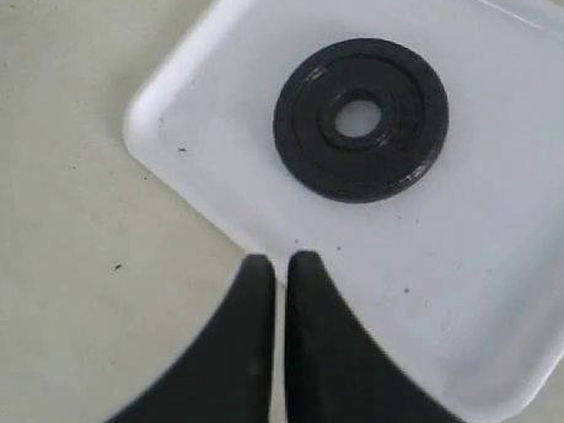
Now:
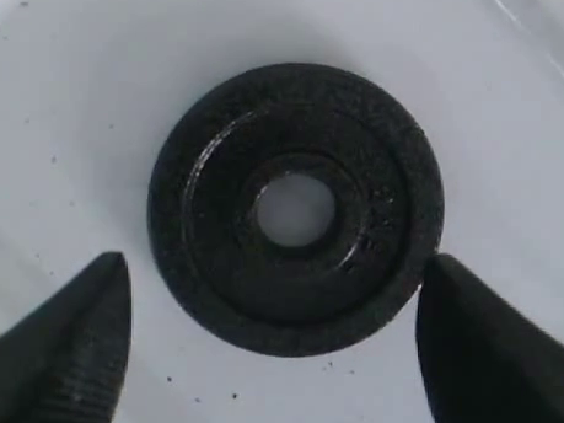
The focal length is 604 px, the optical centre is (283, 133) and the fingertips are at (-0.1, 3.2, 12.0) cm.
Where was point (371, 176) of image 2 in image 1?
[398, 89]
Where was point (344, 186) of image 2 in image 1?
[382, 96]
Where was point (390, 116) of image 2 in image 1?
[402, 54]
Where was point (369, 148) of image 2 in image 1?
[393, 74]
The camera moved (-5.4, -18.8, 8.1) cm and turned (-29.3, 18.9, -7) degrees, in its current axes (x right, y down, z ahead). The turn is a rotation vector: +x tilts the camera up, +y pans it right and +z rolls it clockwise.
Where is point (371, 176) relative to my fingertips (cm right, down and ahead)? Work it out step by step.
In image 1: (398, 89)
Lens distortion: small
Without the rotation = (398, 89) rotated by (29.3, -18.9, 7) degrees = (222, -261)
Shift in y = -261 - 176 = -437 px
Pixels from centre = -261 - 133 = -394 px
Depth = (focal length * move down - pixels from centre * move ahead) / shift = (604 * (-18.8) - (-394) * 8.1) / (-437) = (-11355.2 - (-3191.4)) / (-437) = -8163.8 / (-437) = 18.7 cm
Right of the camera = (x - centre x) * depth / focal length = (371 - 283) * 18.7 / 604 = 2.7 cm
Down from the camera = (y - centre y) * depth / focal length = (176 - 133) * 18.7 / 604 = 1.3 cm
Offset = (right, down, depth) - fingertips = (2.7, 1.3, 18.7) - (-0.1, 3.2, 12.0) = (2.8, -1.9, 6.7) cm
Between the fingers? no
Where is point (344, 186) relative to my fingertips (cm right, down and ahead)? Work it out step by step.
In image 1: (382, 96)
Lens distortion: small
Without the rotation = (382, 96) rotated by (29.3, -18.9, 7) degrees = (203, -256)
Shift in y = -256 - 186 = -442 px
Pixels from centre = -256 - 133 = -389 px
Depth = (focal length * move down - pixels from centre * move ahead) / shift = (604 * (-18.8) - (-389) * 8.1) / (-442) = (-11355.2 - (-3150.9)) / (-442) = -8204.3 / (-442) = 18.6 cm
Right of the camera = (x - centre x) * depth / focal length = (344 - 283) * 18.6 / 604 = 1.9 cm
Down from the camera = (y - centre y) * depth / focal length = (186 - 133) * 18.6 / 604 = 1.6 cm
Offset = (right, down, depth) - fingertips = (1.9, 1.6, 18.6) - (-0.1, 3.2, 12.0) = (2.0, -1.6, 6.6) cm
Between the fingers? no
